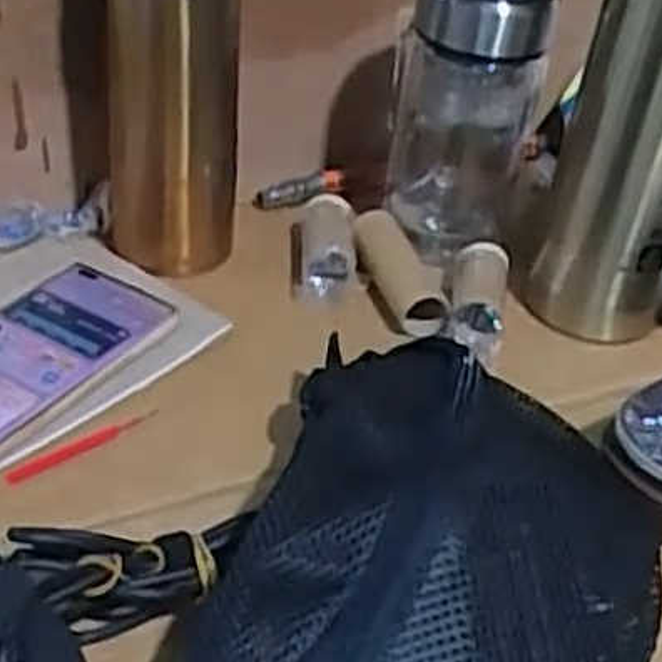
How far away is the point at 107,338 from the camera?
56.2 centimetres

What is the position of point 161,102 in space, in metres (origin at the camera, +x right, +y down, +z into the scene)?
(-0.088, -0.118, 0.582)

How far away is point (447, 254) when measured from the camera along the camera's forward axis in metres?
0.675

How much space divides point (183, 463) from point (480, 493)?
0.171 meters

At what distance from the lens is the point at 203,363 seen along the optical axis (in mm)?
566

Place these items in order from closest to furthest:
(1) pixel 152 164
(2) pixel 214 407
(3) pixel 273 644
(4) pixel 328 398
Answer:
(3) pixel 273 644, (4) pixel 328 398, (2) pixel 214 407, (1) pixel 152 164

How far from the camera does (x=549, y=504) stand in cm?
41.8

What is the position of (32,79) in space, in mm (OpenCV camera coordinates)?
(-164, -138, 615)

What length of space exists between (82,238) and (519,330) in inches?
10.09

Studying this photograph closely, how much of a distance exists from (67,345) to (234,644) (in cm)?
23.9

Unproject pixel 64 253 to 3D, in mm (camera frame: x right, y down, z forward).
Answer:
(-154, -45, 642)

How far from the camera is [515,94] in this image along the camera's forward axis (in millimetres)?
639

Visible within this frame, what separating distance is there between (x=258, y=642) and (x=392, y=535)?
0.058 m

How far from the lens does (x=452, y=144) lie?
2.416 ft

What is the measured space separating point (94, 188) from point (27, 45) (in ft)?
0.303

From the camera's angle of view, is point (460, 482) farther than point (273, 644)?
Yes

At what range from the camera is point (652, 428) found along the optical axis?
1.658 feet

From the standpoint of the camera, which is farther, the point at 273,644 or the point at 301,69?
the point at 301,69

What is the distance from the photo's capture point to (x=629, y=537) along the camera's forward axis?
459mm

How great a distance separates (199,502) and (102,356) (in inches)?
3.97

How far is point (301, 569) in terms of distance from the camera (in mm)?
376

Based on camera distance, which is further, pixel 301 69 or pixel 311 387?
pixel 301 69

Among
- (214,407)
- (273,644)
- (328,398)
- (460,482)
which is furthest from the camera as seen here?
(214,407)
